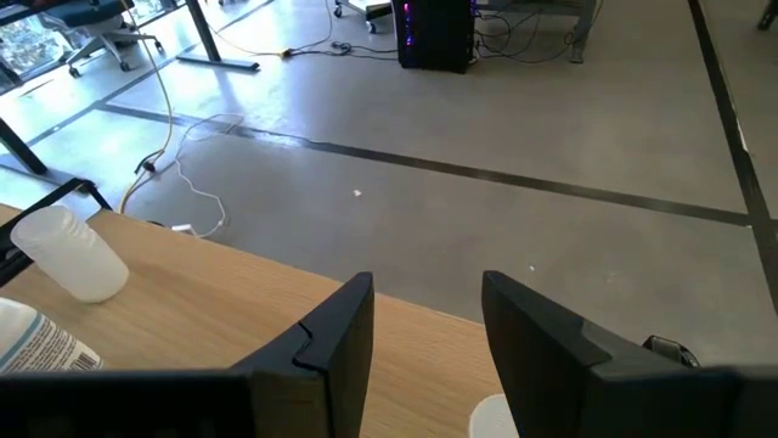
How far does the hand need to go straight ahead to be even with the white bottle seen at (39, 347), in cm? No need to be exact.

6

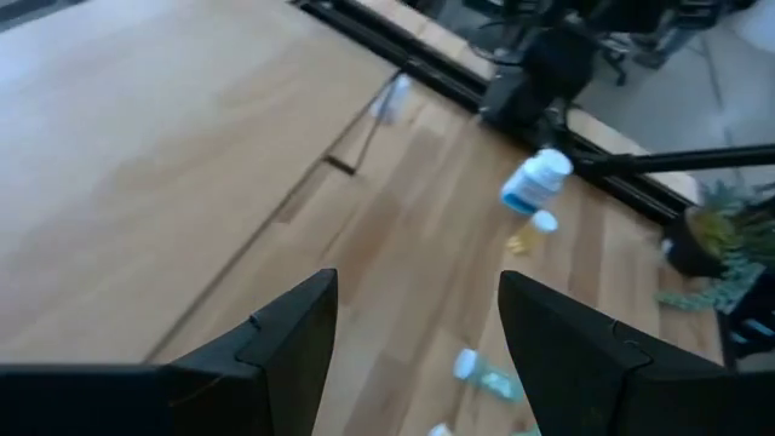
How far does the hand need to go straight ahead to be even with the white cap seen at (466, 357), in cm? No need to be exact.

20

